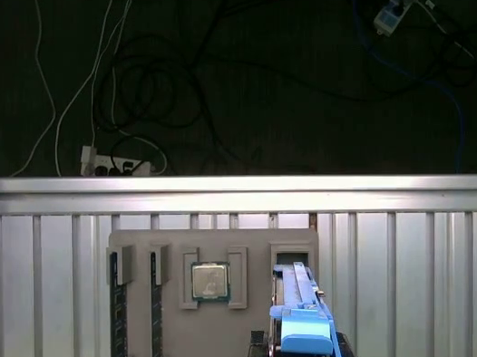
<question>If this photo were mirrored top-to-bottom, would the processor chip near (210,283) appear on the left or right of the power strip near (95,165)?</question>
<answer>right</answer>
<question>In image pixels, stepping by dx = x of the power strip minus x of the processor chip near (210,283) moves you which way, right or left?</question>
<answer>left</answer>
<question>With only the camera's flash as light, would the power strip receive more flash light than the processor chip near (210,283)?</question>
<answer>no</answer>
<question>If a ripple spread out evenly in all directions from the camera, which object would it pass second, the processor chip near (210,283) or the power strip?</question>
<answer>the power strip</answer>
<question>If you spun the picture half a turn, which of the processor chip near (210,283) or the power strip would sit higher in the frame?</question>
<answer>the processor chip</answer>
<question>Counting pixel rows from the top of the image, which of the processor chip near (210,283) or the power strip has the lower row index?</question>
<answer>the power strip</answer>
